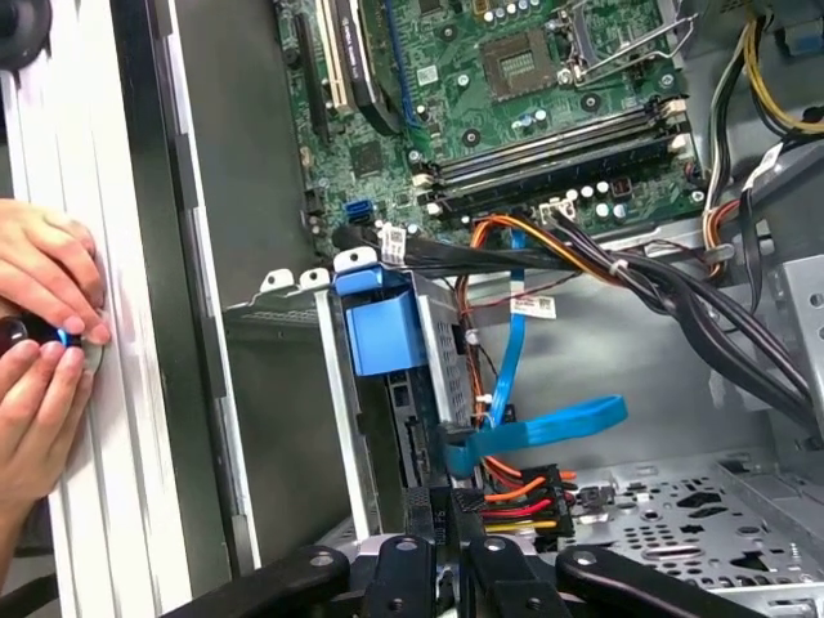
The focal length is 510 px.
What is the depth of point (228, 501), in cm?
19.1
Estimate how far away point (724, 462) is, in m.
0.293
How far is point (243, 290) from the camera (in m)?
0.240
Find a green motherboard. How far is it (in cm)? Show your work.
Pixel: (477, 77)
Opposite edges: (297, 128), (683, 95)
Apparent size = √((683 - 297)² + (128 - 95)²) = 387 px
Physical size ≈ 24.9 cm
Depth = focal length × physical size / apparent size = 510 × 24.9 / 387 = 32.8 cm
